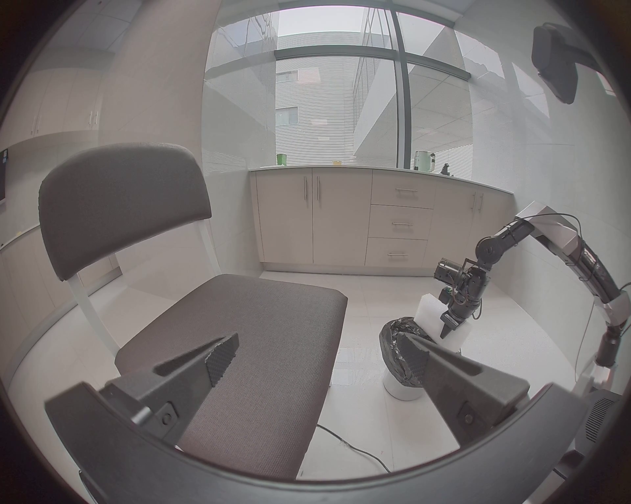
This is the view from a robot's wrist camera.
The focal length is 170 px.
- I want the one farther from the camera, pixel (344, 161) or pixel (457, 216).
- pixel (344, 161)
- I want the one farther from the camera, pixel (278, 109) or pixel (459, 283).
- pixel (278, 109)
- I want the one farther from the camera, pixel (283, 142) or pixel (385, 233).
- pixel (283, 142)
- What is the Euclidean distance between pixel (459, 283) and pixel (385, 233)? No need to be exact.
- 83 cm
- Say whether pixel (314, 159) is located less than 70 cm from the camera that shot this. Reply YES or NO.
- NO
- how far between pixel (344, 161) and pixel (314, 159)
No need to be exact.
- 28 cm
